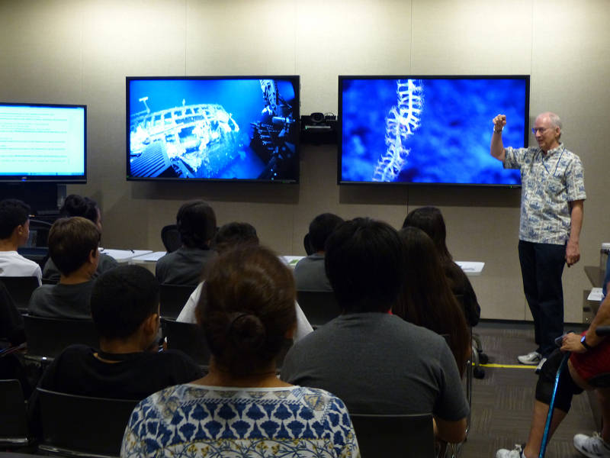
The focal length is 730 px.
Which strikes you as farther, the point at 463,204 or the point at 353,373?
the point at 463,204

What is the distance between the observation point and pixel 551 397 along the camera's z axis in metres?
3.08

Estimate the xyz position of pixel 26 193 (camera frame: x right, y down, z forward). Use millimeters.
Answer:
(-2680, -341, 7008)

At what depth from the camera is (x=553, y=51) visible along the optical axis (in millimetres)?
6125

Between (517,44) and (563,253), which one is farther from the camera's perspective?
(517,44)

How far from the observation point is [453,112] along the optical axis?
20.0 ft

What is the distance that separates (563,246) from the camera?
491cm

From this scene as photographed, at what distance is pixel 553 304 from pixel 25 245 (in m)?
4.16

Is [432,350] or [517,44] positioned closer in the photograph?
[432,350]

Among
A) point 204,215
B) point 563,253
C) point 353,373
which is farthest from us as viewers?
point 563,253

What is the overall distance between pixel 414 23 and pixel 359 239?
16.2 ft

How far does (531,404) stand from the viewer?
4.26 metres

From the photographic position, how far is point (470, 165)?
611cm

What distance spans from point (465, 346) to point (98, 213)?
301 centimetres

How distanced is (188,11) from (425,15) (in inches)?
86.3

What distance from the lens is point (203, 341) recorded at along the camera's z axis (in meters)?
1.32

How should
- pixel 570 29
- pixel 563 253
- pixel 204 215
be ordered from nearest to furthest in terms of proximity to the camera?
pixel 204 215, pixel 563 253, pixel 570 29

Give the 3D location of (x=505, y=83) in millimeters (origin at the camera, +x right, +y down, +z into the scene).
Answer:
(1653, -1195, 5996)

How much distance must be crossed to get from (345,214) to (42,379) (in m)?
4.78

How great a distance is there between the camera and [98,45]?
23.1ft

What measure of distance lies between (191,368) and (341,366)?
1.43 ft

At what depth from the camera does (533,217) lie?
16.3 ft

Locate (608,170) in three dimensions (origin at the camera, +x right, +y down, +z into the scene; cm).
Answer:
(253, -49, 608)
